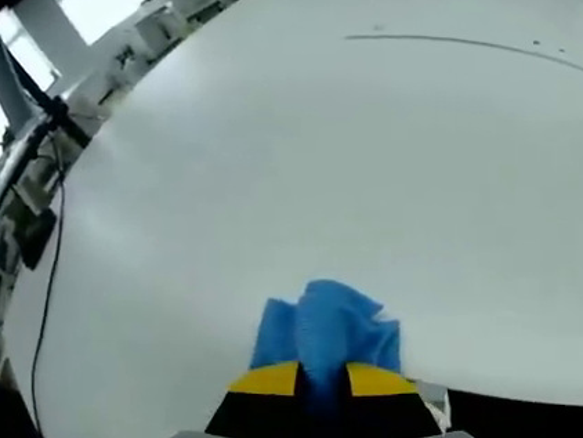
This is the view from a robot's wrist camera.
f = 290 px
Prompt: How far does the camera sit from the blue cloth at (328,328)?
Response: 4.2 inches

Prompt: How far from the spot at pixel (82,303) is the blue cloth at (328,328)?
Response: 10.1 inches

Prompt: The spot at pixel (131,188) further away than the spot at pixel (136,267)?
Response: yes

